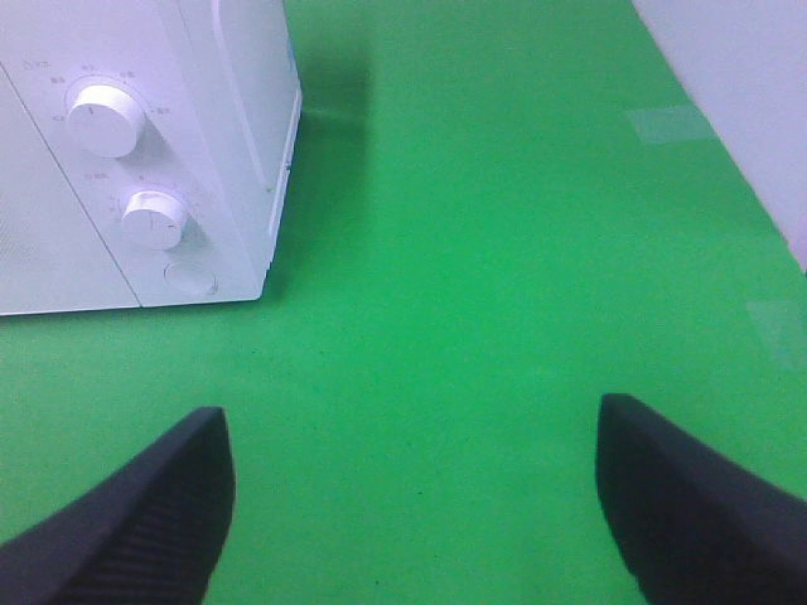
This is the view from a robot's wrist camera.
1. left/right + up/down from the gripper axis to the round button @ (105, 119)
15.6 cm to the left and 3.1 cm up.
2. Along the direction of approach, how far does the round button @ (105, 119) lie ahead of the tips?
25.5 cm.
